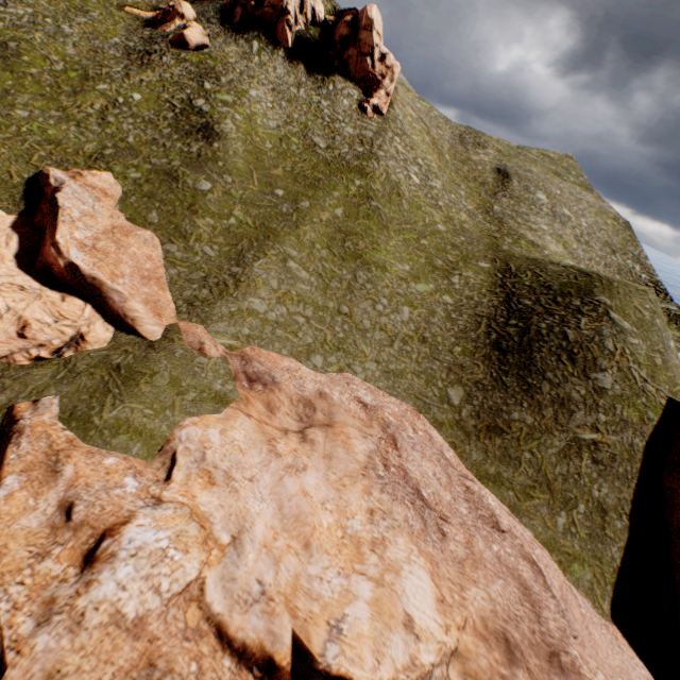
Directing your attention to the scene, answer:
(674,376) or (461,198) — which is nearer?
(674,376)

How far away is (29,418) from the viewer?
16.3 meters

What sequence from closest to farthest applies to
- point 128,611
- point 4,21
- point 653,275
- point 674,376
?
1. point 128,611
2. point 674,376
3. point 4,21
4. point 653,275

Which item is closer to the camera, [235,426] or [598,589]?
[235,426]

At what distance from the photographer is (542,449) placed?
74.3 feet

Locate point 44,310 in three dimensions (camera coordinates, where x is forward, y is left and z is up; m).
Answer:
(19.25, 16.75, 1.65)

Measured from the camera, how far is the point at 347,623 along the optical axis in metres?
13.1

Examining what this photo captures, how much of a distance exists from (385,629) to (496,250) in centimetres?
3562

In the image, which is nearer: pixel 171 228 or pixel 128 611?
pixel 128 611

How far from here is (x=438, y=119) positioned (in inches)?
2405

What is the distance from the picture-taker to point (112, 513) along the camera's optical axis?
1338cm

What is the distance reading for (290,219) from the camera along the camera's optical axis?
29.8m

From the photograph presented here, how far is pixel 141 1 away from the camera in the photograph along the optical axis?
44906 millimetres

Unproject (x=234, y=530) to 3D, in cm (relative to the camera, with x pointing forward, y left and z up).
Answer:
(1445, 449, -811)

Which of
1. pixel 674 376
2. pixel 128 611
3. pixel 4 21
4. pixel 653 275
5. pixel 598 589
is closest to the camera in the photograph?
pixel 128 611

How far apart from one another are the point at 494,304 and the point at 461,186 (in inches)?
1055

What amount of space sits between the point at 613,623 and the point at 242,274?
31470 millimetres

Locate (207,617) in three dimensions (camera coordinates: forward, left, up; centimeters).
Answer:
(1232, 479, -1007)

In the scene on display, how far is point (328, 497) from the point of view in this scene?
1666 cm

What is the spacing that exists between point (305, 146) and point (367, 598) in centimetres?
3958

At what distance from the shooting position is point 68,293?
2072 cm

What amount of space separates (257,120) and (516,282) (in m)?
31.2

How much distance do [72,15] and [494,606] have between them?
220 feet
